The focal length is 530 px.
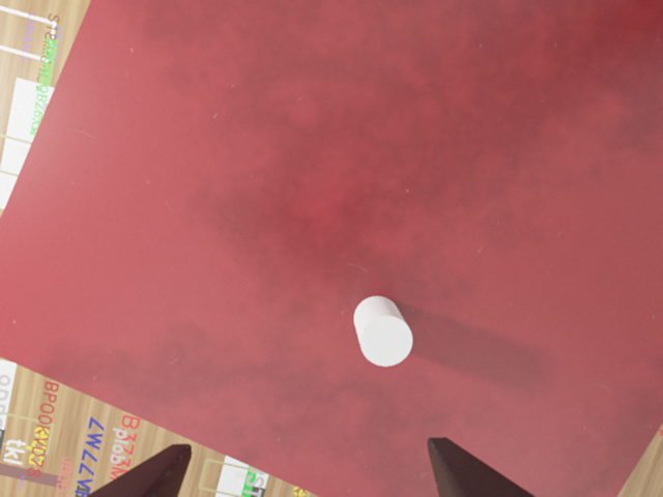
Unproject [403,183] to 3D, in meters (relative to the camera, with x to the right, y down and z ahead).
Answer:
(0.042, -0.038, 0.310)

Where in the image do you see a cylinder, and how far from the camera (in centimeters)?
[382,331], 28.0 centimeters

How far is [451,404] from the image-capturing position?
13.10 inches

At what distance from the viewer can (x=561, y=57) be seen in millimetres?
302

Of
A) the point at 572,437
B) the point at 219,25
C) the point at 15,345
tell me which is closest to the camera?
the point at 219,25

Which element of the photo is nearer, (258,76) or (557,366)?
(258,76)

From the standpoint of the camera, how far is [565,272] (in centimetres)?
32.2

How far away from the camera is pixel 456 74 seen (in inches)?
11.88

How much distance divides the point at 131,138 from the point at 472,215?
0.20 m

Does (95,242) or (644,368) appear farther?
(644,368)

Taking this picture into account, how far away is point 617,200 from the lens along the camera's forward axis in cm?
31.6

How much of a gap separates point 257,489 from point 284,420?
5.0 cm

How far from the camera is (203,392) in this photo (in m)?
0.33

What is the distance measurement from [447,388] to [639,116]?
0.20 m

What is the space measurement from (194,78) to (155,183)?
0.209 feet

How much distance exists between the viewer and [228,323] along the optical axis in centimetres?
32.0

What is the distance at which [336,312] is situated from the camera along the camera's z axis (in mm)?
321

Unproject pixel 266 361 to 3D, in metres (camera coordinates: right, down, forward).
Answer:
(-0.040, 0.069, 0.324)
